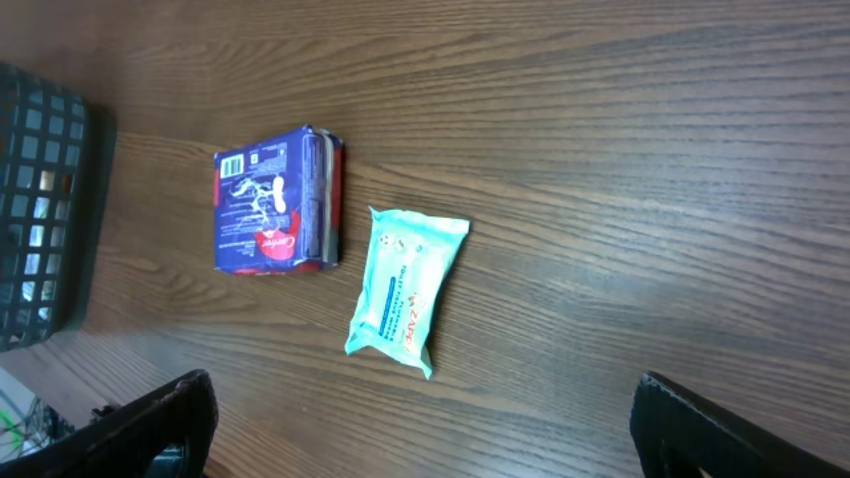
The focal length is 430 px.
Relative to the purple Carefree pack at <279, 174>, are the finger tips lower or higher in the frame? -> Lower.
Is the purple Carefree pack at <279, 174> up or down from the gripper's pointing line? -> Down.
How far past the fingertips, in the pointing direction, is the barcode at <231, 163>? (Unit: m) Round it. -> 0.33 m.
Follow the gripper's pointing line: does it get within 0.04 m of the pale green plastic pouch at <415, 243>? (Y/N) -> N.
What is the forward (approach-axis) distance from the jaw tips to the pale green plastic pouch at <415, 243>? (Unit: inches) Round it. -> 9 in.
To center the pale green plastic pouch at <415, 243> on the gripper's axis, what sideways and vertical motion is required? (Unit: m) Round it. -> Left 0.01 m, down 0.08 m.
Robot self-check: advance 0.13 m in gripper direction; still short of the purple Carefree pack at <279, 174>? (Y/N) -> Y.
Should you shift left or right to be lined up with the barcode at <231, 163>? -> Left.
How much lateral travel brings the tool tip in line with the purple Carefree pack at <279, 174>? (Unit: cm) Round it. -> Left 13 cm.
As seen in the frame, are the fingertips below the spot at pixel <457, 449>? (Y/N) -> N.
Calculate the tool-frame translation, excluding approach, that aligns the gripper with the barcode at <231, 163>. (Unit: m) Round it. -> Left 0.18 m, down 0.04 m.
